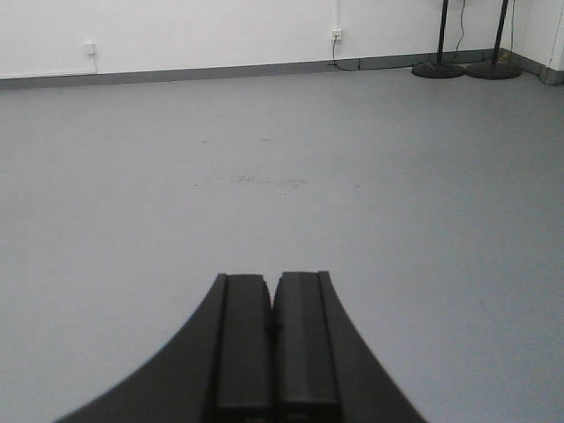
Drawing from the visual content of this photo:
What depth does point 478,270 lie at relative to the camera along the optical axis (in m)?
1.39

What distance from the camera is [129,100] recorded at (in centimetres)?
327.4

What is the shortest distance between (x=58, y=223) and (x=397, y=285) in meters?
1.36

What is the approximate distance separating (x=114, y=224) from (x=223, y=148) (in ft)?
2.65

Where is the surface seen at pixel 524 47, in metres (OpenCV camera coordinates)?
(1.848, -1.084, 3.182)

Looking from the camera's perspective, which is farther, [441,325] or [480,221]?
[480,221]

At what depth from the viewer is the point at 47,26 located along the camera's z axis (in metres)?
3.48

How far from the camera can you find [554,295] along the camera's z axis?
50.07 inches

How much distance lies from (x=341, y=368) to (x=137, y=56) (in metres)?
3.85

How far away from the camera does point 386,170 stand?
2020mm

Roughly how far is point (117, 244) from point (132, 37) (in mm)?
2432

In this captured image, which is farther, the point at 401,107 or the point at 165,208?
the point at 401,107

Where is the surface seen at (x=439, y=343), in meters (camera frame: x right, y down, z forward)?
(0.443, 0.393, 1.156)

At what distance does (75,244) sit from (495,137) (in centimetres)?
205.5

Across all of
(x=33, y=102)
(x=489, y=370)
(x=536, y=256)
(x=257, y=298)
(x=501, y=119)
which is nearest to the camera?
(x=257, y=298)

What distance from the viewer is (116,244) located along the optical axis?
5.377 ft

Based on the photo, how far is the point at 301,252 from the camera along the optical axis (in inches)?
60.08

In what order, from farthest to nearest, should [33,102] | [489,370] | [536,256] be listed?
[33,102] → [536,256] → [489,370]

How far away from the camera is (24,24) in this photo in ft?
11.40

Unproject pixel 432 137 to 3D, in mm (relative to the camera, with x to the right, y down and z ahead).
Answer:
(856, -310, 2321)

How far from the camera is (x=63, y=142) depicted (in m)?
2.60

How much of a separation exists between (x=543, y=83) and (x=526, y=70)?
287 millimetres
